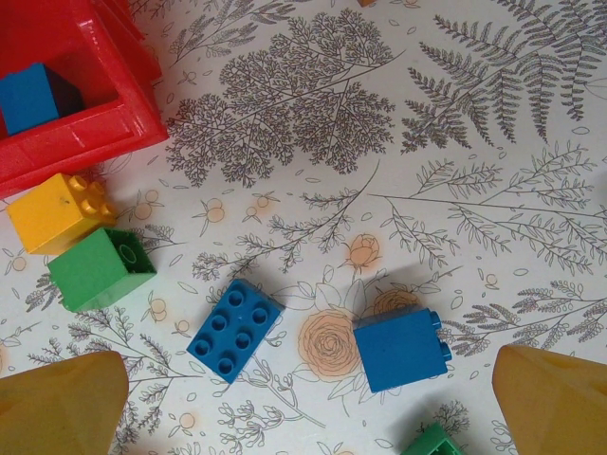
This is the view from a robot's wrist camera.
Q: To bring the blue plastic cube brick at <245, 313> to the green lego at <108, 264>, should the robot move it toward the left or the right side of the image?
A: left
Q: Horizontally in the photo, is the path from the blue lego at <36, 97> to the blue plastic cube brick at <245, 313> to the right or to the left?
A: right
Q: Is the blue plastic cube brick at <245, 313> too wide to go between the gripper's fingers at their full opening of 7 cm? Return a boolean.
A: false
